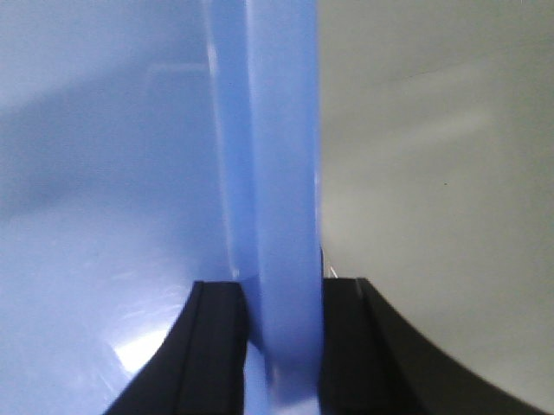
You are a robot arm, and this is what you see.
**What margin of depth does pixel (112, 195) have over pixel (255, 286) in centimeters? No need to be exact.**
About 5 centimeters further away.

**What is the true 3D distance from pixel (201, 205) to pixel (255, 286) in centimeters? No need to be exact.**
I get 6 centimeters.

**Based on this photo, what's the distance between pixel (274, 60) and pixel (112, 195) in centimeters? No need to be exact.**
Roughly 9 centimeters in a straight line.

**Depth reading at pixel (274, 60) in centimeters? No need to be exact.**
Approximately 8 centimeters.

**What's the range from the camera to pixel (120, 46) in centimeters? No need to be exact.**
Around 14 centimeters.

**From where this photo was taken, how far away is pixel (234, 15) in centimeters? No need to be exact.**
Pixel (234, 15) sits about 14 centimeters away.

**quick q: pixel (201, 205) under 9 centimeters from the cam?**
no

**Depth estimate for pixel (117, 207), please. Measure in centimeters. No need to be exact.**
I'd estimate 15 centimeters.

